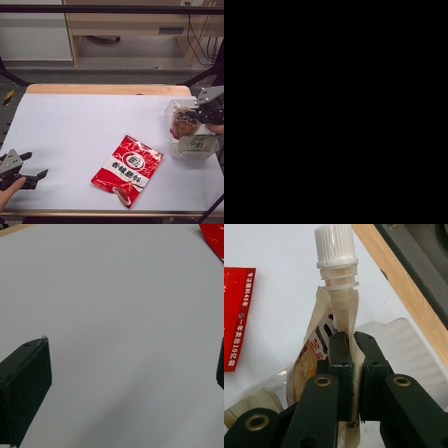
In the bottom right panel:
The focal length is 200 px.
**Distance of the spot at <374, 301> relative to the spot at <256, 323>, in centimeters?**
20.9

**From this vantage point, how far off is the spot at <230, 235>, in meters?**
0.318

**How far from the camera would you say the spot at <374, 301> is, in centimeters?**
37.6

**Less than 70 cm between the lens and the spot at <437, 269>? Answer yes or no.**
No.

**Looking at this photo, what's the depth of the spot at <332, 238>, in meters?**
0.087

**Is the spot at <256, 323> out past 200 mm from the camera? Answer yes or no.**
Yes.

